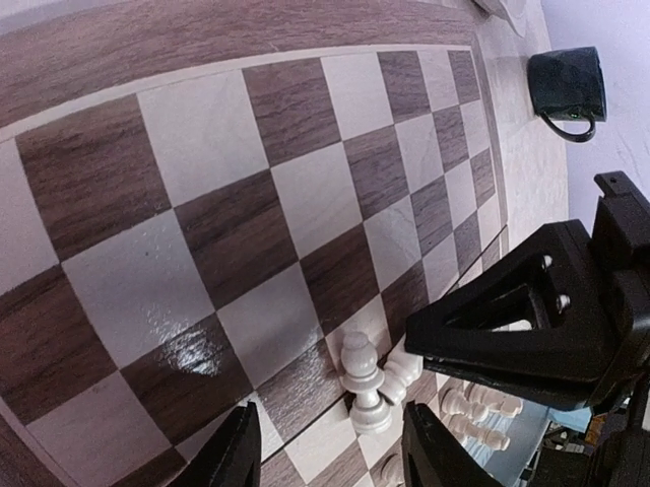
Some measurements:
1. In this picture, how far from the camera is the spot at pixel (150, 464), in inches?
3.2in.
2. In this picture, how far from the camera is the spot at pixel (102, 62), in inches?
2.5in.
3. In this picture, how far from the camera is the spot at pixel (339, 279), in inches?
4.8in.
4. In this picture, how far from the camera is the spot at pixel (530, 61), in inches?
12.9in.
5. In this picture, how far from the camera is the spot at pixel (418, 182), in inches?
5.9in.
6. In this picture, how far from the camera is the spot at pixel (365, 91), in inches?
4.8in.
